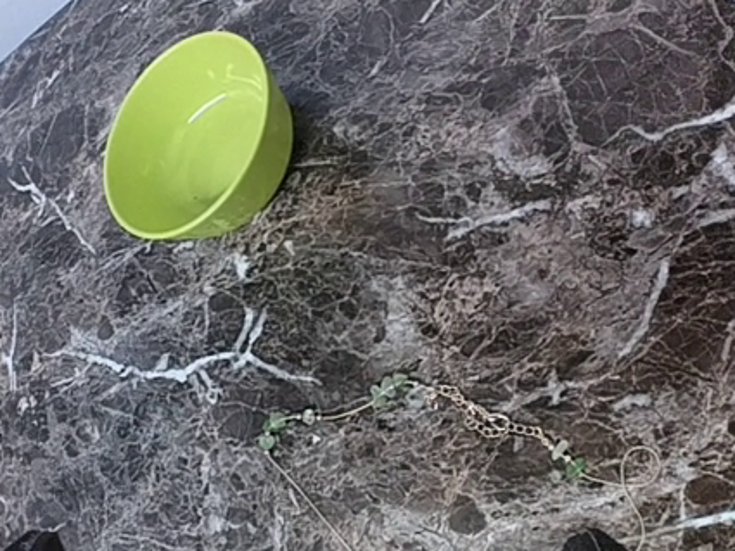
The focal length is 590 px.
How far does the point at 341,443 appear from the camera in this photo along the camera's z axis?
26.1 cm

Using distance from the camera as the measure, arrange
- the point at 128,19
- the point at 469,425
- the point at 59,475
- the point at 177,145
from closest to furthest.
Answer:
the point at 469,425 < the point at 177,145 < the point at 59,475 < the point at 128,19

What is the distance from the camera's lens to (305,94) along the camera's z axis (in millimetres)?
312

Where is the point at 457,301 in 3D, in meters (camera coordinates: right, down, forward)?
(0.038, 0.011, 0.251)

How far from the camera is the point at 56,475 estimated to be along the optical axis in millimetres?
348

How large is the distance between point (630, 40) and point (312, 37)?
0.175 m

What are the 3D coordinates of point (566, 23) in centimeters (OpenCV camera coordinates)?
(9.5, -11.7, 25.1)

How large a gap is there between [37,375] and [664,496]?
0.395 metres

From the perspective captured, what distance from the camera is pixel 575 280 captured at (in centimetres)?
23.0

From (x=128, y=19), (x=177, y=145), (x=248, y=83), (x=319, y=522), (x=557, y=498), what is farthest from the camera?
(x=128, y=19)

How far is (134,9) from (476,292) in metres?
0.358

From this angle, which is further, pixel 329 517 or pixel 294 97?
pixel 294 97

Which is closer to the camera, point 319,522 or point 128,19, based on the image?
point 319,522

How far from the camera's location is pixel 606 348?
21.9 cm

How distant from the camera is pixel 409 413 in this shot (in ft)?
0.822

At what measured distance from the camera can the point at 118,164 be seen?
0.997 feet

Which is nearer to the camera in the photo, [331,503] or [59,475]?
[331,503]

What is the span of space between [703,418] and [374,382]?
0.460 ft

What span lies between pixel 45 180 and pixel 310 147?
0.833 ft

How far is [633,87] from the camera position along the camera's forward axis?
232 mm

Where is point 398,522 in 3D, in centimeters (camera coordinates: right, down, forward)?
(1.5, 10.6, 24.1)

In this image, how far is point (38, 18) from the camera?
51.2cm

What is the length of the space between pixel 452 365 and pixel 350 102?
0.143 meters
